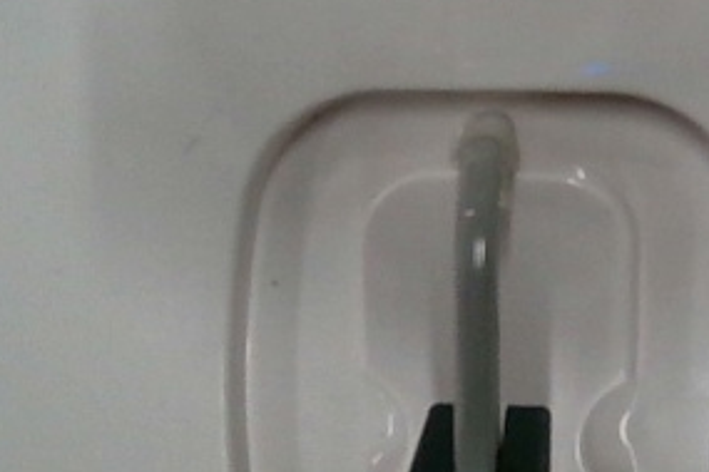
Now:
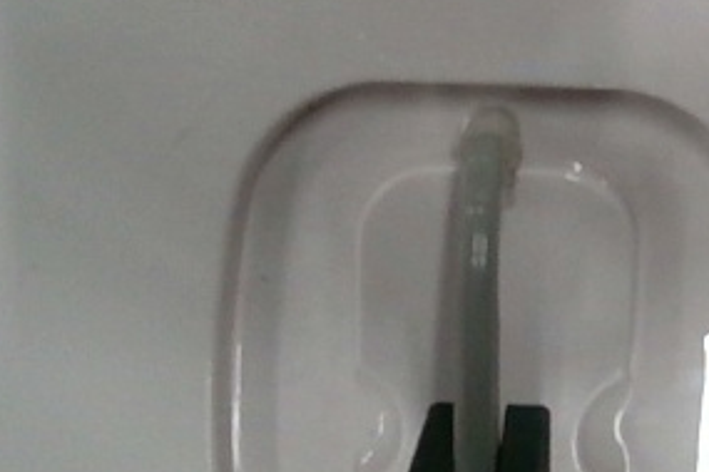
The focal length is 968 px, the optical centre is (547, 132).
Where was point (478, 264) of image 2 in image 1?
moved
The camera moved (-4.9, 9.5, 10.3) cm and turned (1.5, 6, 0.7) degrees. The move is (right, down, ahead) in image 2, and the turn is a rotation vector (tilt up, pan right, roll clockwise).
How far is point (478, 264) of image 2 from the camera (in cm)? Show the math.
Same point in image 1: it moved, so can't triangulate
Estimated depth ≈ 15.3 cm
